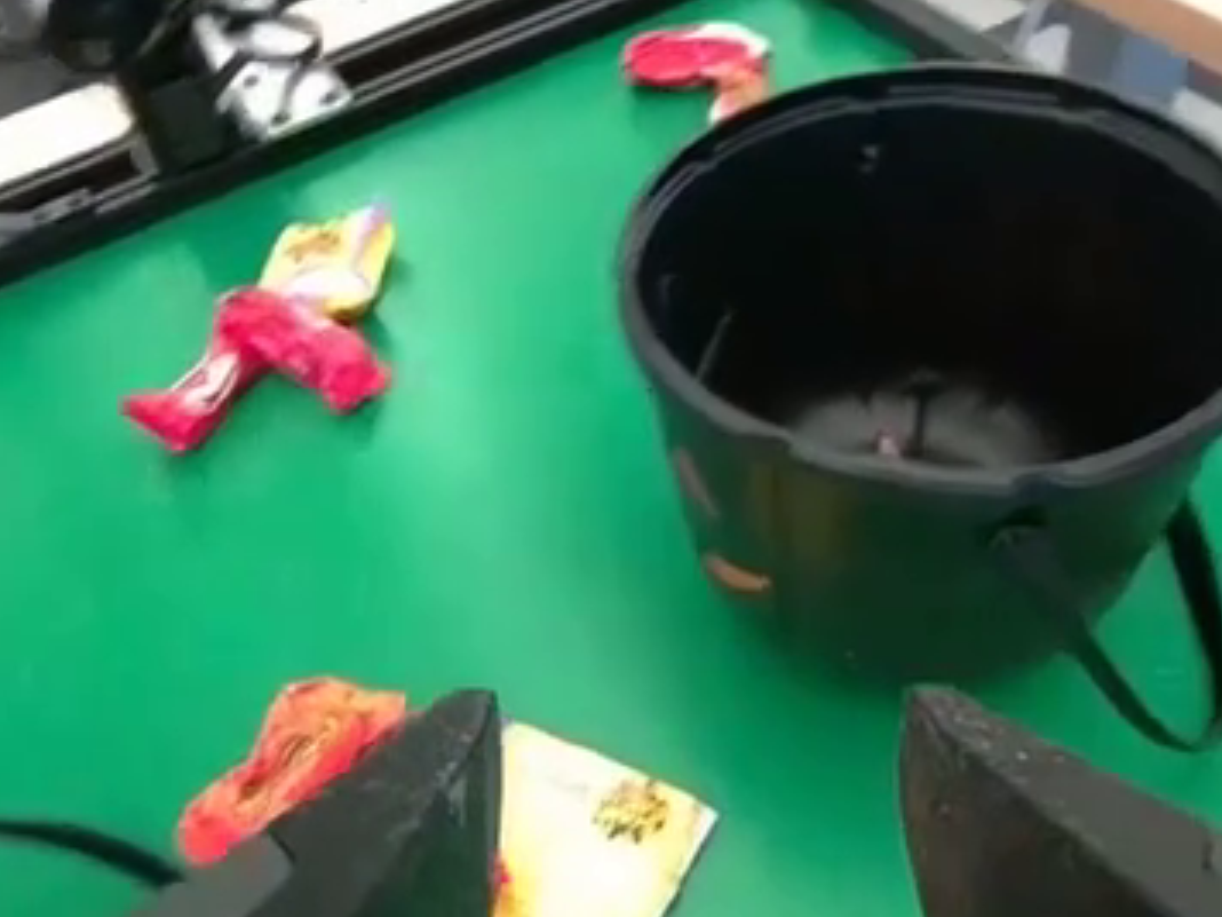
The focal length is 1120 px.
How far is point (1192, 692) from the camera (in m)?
0.35
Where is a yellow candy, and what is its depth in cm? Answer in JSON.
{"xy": [581, 870], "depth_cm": 34.0}
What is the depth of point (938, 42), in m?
0.58
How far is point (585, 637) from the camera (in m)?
0.40
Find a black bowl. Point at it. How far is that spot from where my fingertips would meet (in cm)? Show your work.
Where the fingertips would meet: pixel (701, 749), depth ≈ 10.9 cm
Black bowl: pixel (942, 327), depth ≈ 41.0 cm
Forward = object depth - fingertip depth = 41.0 - 10.9 = 30.1 cm
Right of the fingertips ≈ 11.8 cm
Down from the fingertips ≈ -10.4 cm
Distance = √(forward² + right² + down²) = √(30.1² + 11.8² + (-10.4)²) = 34.0 cm
